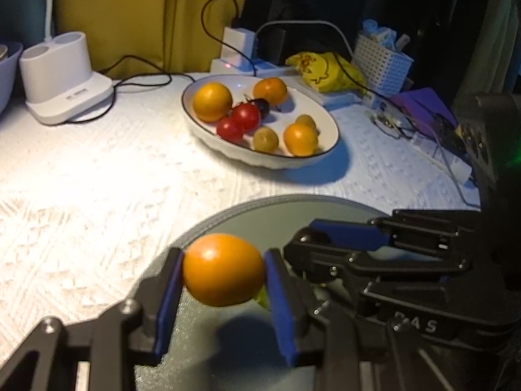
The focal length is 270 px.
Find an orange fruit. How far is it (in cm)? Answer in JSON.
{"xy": [223, 269], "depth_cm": 10.4}
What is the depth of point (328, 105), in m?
0.375
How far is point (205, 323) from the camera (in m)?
0.141
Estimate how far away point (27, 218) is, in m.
0.163
